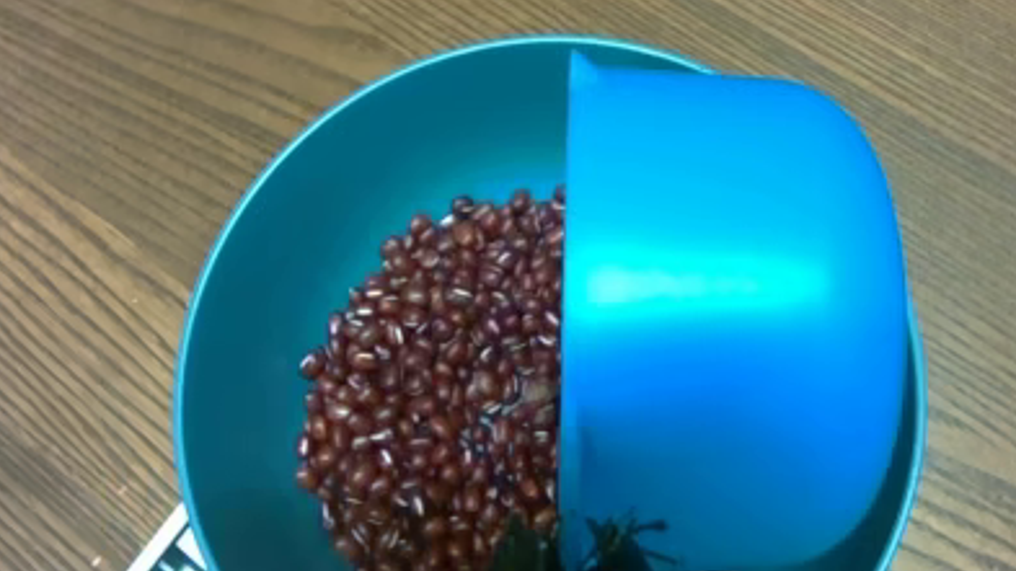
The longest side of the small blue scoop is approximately 2.9 in.
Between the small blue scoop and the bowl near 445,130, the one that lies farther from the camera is the bowl.
